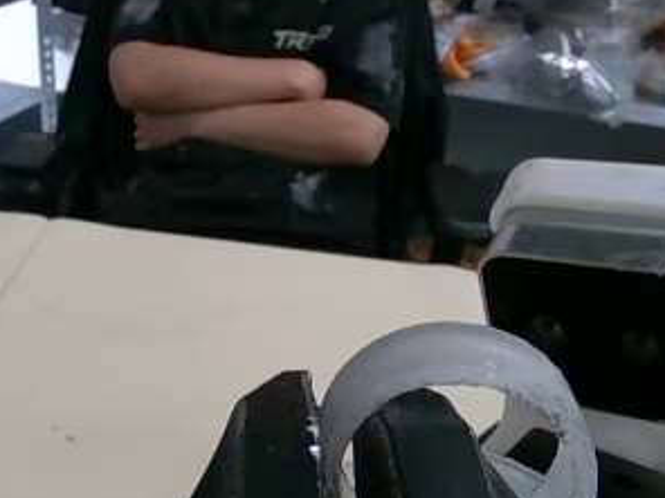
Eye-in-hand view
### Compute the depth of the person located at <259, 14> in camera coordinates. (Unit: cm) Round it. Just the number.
114

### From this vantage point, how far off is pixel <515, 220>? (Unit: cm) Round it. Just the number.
17

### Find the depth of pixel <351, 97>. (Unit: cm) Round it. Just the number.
112

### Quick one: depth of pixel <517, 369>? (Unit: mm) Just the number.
90

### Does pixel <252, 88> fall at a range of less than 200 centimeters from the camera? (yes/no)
yes

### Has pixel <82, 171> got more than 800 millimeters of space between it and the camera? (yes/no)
yes

